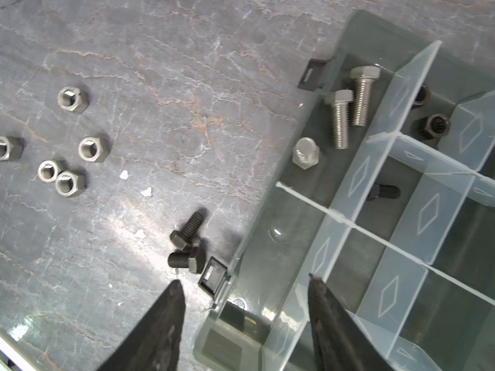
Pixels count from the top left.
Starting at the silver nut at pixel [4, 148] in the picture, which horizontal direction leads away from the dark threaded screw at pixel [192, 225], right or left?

left

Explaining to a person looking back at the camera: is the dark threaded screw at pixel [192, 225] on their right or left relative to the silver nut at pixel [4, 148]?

left

